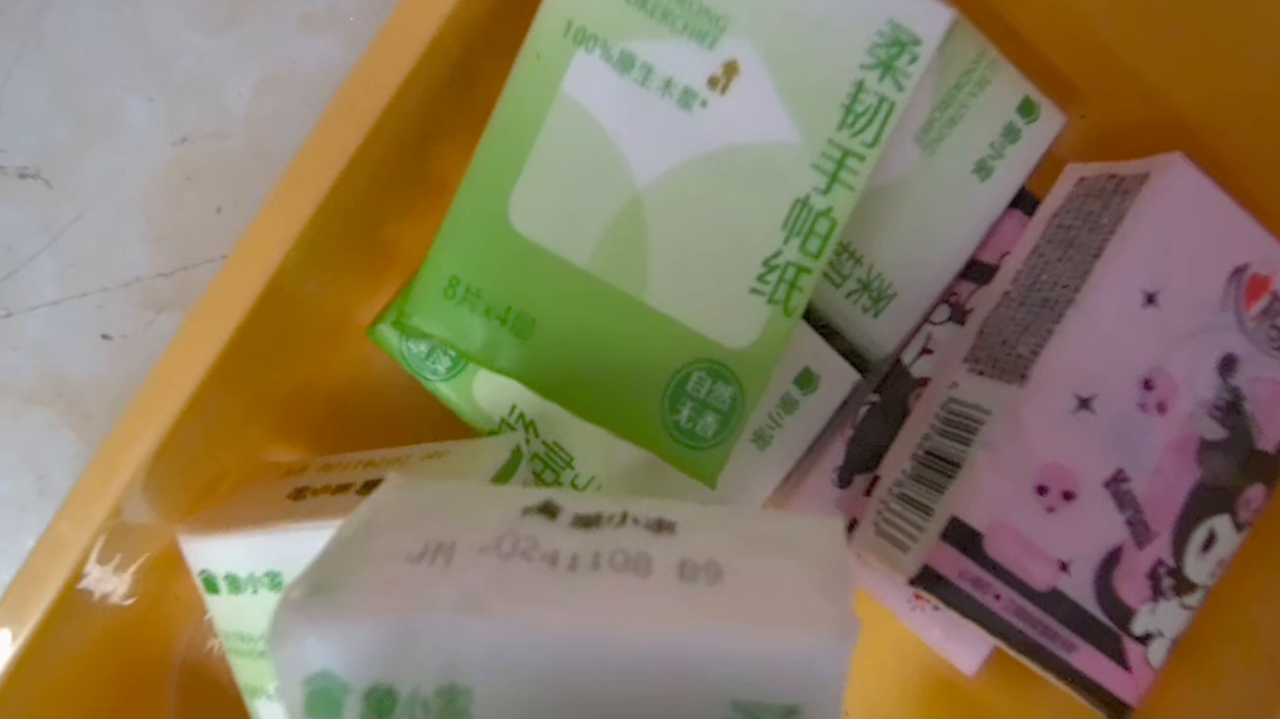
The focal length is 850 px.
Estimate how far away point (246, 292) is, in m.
0.111
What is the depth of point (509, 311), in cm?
12.2
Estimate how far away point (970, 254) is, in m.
0.155
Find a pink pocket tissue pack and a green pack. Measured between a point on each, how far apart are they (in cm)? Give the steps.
Pink pocket tissue pack: at (1108, 430), depth ≈ 13.3 cm
Green pack: at (730, 47), depth ≈ 12.1 cm
Offset across the image ≈ 8.0 cm
Depth offset = 13.3 − 12.1 = 1.2 cm
Distance = √(offset across the image² + depth offset²) = √(8.0² + 1.2²) = 8.1 cm
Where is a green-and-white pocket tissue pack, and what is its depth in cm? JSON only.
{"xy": [561, 671], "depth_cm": 7.1}
